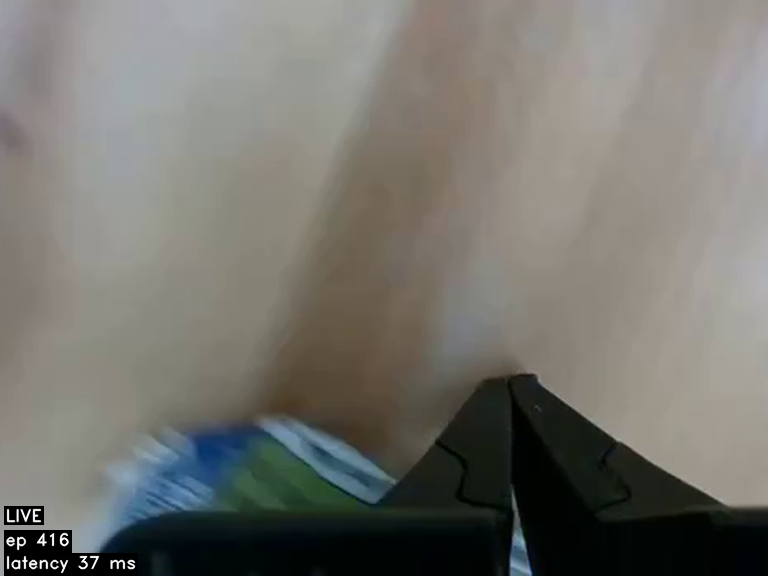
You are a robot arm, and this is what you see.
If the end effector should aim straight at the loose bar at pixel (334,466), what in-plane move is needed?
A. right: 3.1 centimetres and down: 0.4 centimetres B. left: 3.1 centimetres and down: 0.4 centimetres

B

